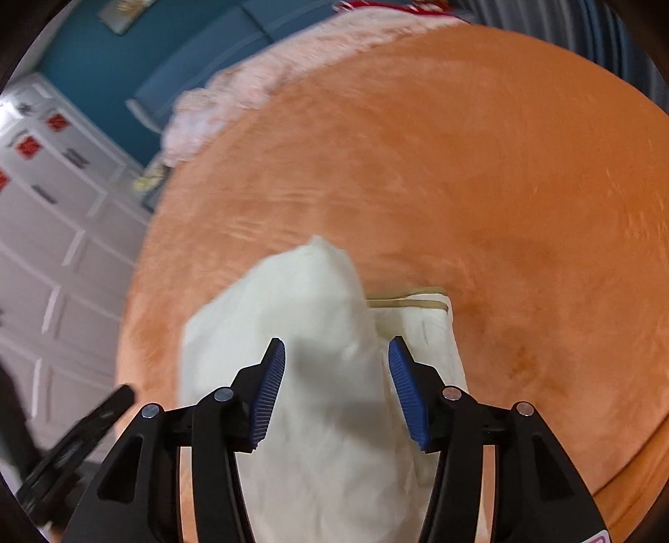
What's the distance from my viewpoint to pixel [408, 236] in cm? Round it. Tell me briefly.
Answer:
Relative to the camera, pixel [408, 236] sits at a depth of 28 cm.
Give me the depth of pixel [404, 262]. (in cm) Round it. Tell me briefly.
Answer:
Looking through the camera, pixel [404, 262] is about 26 cm away.
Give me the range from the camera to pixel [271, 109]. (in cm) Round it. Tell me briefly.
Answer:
Looking through the camera, pixel [271, 109] is about 81 cm away.
